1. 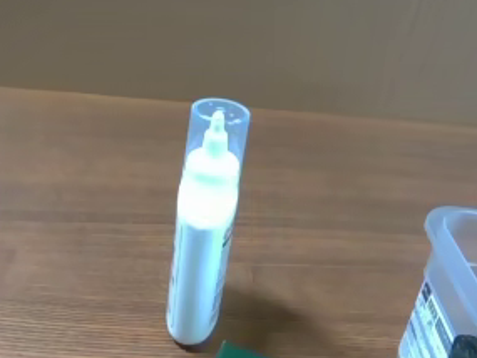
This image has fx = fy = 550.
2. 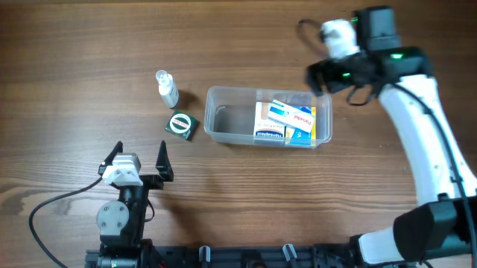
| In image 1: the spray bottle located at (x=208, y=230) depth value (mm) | 271 |
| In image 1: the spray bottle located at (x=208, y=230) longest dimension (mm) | 143 |
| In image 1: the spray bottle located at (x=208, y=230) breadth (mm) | 29 |
